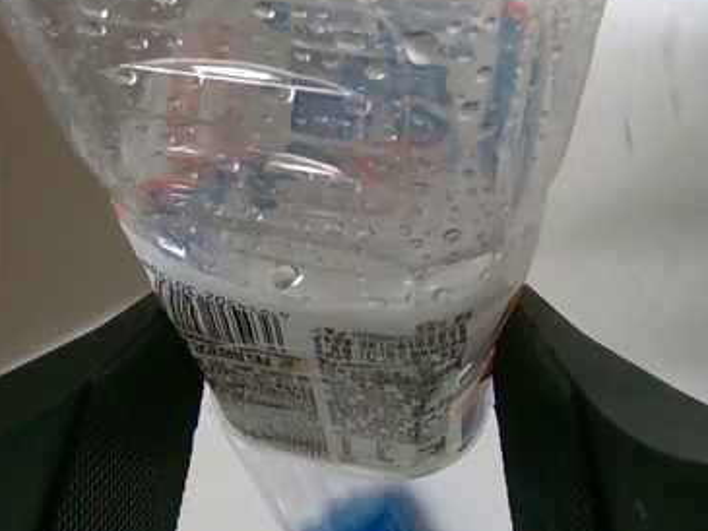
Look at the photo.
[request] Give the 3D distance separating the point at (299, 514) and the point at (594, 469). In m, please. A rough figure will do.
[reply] 0.45
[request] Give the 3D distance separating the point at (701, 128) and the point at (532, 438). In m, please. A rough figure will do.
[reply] 0.25
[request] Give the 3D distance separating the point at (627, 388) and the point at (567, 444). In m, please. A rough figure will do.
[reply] 0.01
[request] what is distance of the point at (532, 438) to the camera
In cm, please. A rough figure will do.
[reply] 11
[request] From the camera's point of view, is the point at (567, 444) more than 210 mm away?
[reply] No.
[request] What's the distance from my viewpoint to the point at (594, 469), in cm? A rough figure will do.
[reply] 8
